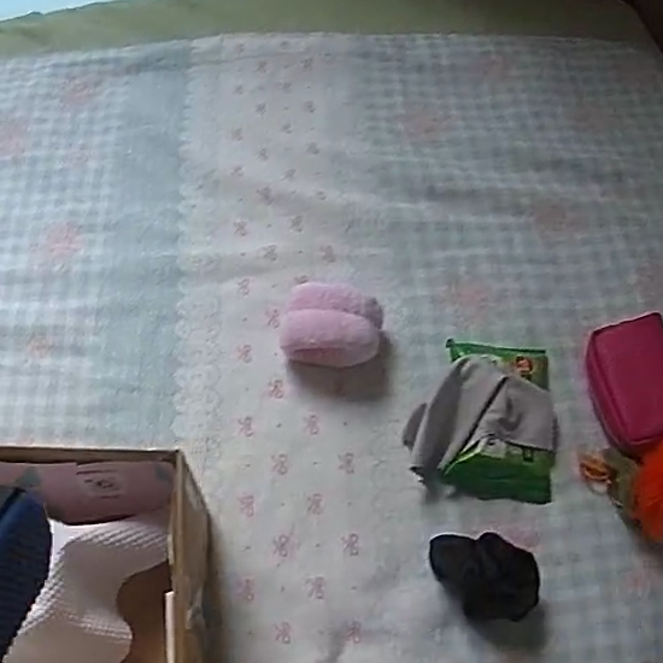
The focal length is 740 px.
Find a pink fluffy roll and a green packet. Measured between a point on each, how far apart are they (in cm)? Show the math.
Pink fluffy roll: at (330, 318), depth ≈ 52.6 cm
Green packet: at (522, 473), depth ≈ 49.2 cm
Offset in the image plane ≈ 17.0 cm
Depth offset = 52.6 - 49.2 = 3.4 cm
Total distance = √(offset in the image plane² + depth offset²) = √(17.0² + 3.4²) = 17.3 cm
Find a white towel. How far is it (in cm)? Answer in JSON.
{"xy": [81, 606], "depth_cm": 39.3}
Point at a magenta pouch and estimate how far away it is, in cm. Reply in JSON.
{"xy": [644, 383], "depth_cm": 49.6}
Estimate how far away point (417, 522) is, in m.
0.489
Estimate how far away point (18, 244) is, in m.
0.628
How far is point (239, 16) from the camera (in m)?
0.808
